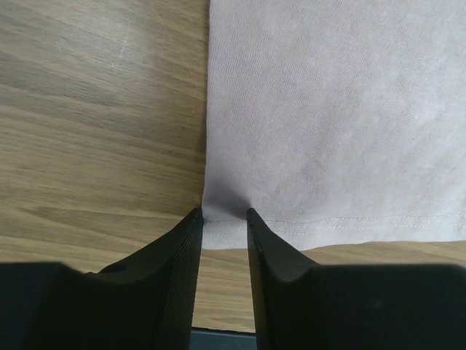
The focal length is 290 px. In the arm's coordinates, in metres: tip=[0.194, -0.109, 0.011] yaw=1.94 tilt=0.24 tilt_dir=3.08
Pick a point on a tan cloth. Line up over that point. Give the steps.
Tan cloth: at (328, 109)
Where the gripper would land: (222, 213)
Error right in the image ≈ 0.045 m
Error up in the image ≈ 0.056 m
Image right, in the arm's axes = (cos(yaw), sin(yaw)) = (cos(1.94), sin(1.94)) = (-0.361, 0.933)
Image up, in the arm's axes = (-sin(yaw), cos(yaw)) = (-0.933, -0.361)
Move = error right · image right + error up · image up = 0.045 · (-0.361, 0.933) + 0.056 · (-0.933, -0.361) = (-0.068, 0.022) m
Target = tip + move = (0.194, -0.109) + (-0.068, 0.022) = (0.126, -0.087) m
Distance to move = √((-0.068)² + 0.022²) = 0.071 m
Already lined up (within 0.02 m)? 0.071 ≥ 0.02, so no
